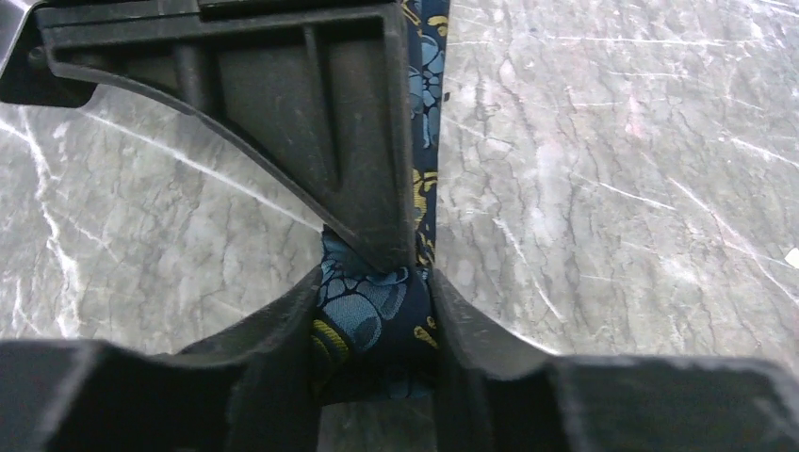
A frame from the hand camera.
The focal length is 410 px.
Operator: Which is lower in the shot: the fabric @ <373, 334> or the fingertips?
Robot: In the shot, the fabric @ <373, 334> appears lower than the fingertips.
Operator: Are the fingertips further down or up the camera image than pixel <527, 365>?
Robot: The fingertips are further up in the camera image.
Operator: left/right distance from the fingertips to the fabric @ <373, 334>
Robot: 0.1 cm to the left to line up with the fabric @ <373, 334>.
